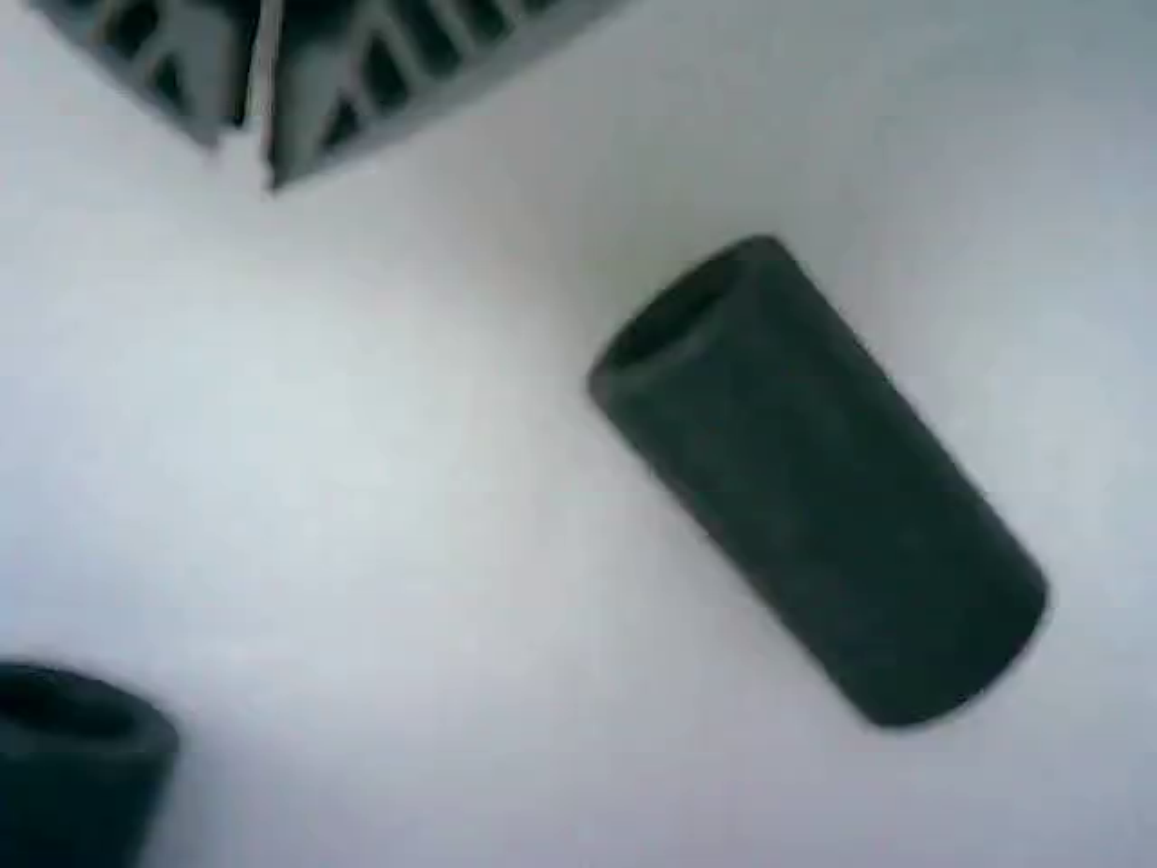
Can u tell how long the sleeve at pixel (818,480) is
Report lengths in centimetres. No need to be exact.
4 centimeters

What does the sleeve at pixel (818,480) measure across? Report lengths in centimetres. No need to be exact.
2 centimeters

